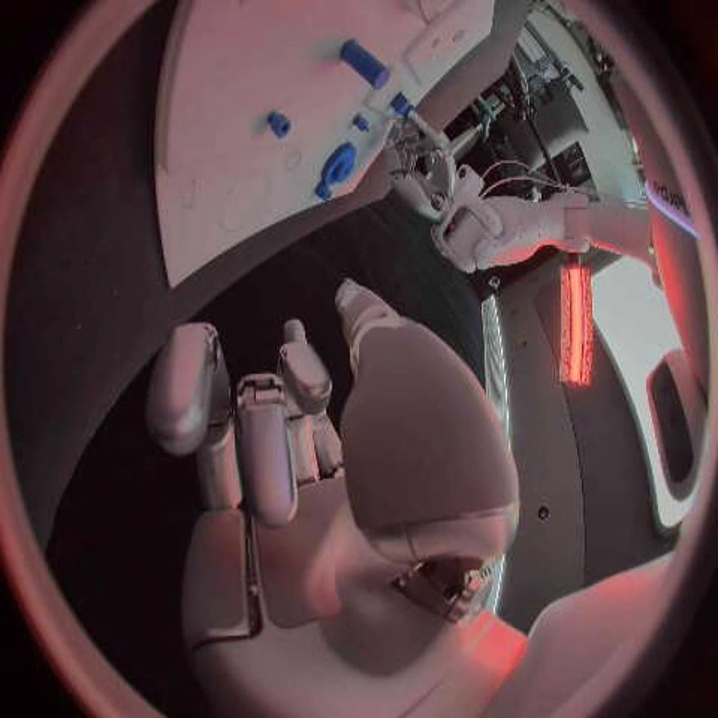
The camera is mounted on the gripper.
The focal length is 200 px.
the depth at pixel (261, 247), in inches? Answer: Approximately 11.2 inches.
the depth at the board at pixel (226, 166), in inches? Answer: Approximately 4.4 inches.
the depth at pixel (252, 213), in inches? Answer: Approximately 7.4 inches.
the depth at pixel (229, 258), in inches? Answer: Approximately 8.9 inches.
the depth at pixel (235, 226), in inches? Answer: Approximately 7.1 inches.
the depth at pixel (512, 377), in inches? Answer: Approximately 67.0 inches.
